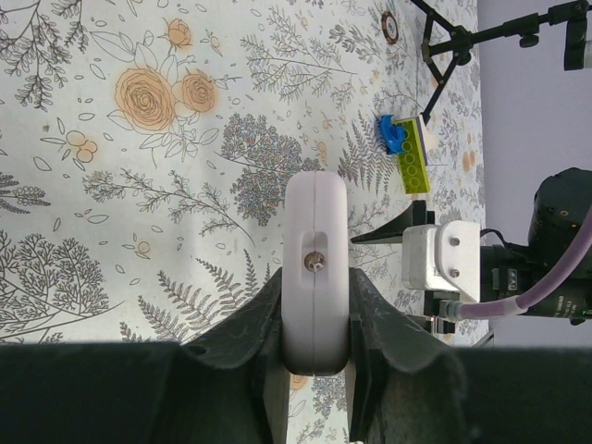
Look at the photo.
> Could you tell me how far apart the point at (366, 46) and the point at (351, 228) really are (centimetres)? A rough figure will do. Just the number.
22
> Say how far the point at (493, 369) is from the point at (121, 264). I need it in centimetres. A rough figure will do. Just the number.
24
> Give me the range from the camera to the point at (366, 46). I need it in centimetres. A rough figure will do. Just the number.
46
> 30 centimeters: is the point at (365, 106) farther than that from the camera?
yes
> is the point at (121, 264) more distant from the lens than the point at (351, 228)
no
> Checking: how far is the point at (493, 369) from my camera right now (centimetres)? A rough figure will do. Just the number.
3
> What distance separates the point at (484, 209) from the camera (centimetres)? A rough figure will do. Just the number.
79
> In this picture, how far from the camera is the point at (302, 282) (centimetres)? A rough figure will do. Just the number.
10
